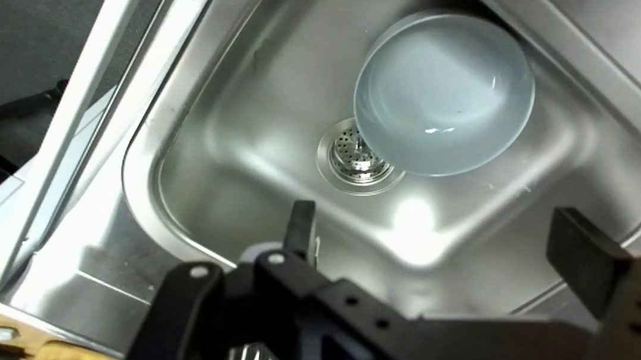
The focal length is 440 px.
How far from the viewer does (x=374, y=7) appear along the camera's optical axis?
462 mm

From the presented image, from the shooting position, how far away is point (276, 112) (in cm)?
53.3

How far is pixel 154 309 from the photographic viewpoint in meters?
0.097

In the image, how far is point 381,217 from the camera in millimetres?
628

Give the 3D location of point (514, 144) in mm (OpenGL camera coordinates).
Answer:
(242, 44, -535)

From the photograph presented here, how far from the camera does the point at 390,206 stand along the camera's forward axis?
0.617 meters

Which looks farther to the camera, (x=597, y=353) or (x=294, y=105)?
(x=294, y=105)

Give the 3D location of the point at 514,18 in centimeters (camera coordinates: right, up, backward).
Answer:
(14.0, 11.6, -30.9)

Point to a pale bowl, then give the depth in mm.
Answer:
(442,93), 494 mm

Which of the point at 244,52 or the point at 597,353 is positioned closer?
the point at 597,353

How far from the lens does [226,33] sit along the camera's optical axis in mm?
334

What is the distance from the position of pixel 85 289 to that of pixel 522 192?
1.864 feet

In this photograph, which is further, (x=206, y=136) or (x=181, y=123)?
(x=206, y=136)

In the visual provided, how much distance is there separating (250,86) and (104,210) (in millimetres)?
205

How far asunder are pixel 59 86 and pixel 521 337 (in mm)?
1732

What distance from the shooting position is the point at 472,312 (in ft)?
2.000

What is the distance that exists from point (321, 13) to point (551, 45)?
0.238 meters

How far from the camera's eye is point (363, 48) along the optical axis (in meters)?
0.488
